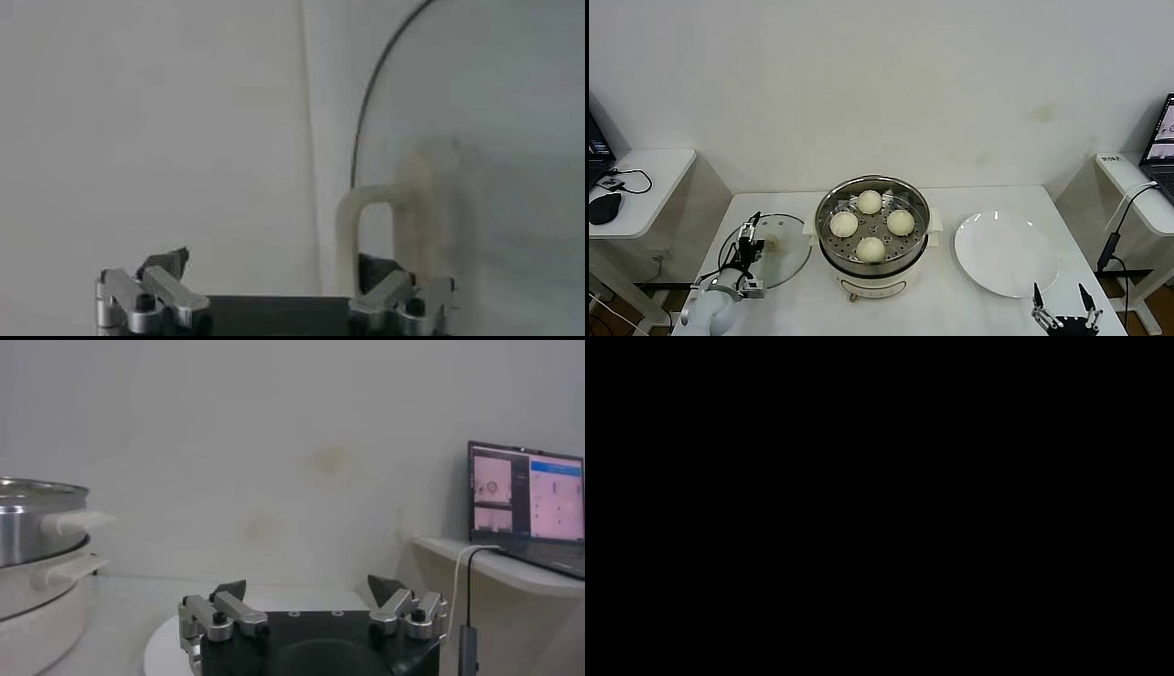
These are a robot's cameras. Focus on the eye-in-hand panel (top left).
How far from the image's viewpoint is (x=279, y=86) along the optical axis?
45.8 centimetres

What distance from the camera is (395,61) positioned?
278mm

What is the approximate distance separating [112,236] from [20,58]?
213 millimetres

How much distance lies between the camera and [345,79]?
1.187 feet

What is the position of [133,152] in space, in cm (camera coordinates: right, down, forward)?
(-17.3, -1.7, 43.1)

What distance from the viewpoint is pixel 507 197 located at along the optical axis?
7.74 inches

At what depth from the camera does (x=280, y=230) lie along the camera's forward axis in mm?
468

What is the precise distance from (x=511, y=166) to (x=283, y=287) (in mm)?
330

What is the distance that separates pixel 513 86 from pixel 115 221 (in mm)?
391

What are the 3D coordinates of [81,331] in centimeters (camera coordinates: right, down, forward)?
(-23.2, 18.0, 43.1)

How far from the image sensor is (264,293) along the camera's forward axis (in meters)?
0.468

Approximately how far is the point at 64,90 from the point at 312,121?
0.271 metres

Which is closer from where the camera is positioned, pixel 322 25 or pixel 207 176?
pixel 322 25

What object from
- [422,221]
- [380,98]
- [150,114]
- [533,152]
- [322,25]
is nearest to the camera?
[533,152]

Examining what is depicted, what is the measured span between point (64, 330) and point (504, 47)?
47.8 cm

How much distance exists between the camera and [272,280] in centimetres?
46.9

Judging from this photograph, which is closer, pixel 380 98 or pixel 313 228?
pixel 380 98

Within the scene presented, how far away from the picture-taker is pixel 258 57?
1.480 ft

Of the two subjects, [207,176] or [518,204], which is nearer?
[518,204]

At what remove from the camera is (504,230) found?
20.1 cm

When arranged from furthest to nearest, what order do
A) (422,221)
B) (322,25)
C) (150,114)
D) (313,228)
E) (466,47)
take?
(313,228), (150,114), (322,25), (422,221), (466,47)

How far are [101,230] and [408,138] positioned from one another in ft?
1.101

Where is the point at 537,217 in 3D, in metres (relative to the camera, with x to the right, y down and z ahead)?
(0.102, 0.020, 0.182)
